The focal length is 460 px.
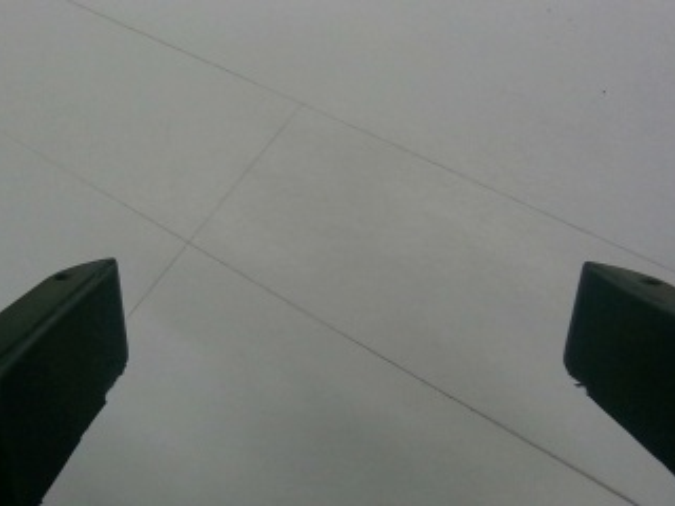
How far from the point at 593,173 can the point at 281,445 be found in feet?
0.598

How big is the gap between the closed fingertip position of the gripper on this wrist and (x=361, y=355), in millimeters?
74

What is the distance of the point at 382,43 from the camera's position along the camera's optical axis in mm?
253

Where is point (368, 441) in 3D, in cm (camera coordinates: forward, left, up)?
(16.5, -1.1, -6.7)

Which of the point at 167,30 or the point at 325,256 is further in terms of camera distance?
the point at 167,30

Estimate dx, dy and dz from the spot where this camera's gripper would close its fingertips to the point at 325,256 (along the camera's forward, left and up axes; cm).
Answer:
(8.3, 0.5, 0.5)

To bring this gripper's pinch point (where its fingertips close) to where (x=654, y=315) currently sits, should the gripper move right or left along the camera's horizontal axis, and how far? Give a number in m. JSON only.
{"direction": "right", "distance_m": 0.050}

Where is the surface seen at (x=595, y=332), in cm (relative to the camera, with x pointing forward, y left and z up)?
(8.6, -4.6, -1.4)

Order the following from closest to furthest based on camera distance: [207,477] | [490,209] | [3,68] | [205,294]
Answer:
[207,477] < [205,294] < [490,209] < [3,68]

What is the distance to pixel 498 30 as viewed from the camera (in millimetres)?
260

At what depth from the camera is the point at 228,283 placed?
18.9 cm

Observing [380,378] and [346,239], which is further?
[346,239]

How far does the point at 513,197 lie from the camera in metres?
0.212

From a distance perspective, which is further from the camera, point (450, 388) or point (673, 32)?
point (673, 32)

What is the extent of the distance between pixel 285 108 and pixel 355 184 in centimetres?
5.7

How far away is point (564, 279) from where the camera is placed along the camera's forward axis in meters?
0.196

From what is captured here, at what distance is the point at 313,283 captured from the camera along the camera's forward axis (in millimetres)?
190

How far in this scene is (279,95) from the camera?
9.22 inches

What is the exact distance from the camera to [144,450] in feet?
0.525

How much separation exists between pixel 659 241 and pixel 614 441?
89 mm

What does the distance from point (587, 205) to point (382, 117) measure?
10.1cm

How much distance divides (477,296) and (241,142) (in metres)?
0.129

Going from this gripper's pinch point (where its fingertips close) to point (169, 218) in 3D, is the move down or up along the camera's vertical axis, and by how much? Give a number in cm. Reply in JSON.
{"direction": "up", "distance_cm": 2.2}

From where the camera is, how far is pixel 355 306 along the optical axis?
0.613 feet

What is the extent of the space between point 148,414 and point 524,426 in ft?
0.450

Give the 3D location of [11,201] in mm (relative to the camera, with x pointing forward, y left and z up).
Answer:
(202, 152, 24)

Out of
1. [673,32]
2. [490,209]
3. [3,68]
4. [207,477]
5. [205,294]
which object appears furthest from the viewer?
[673,32]
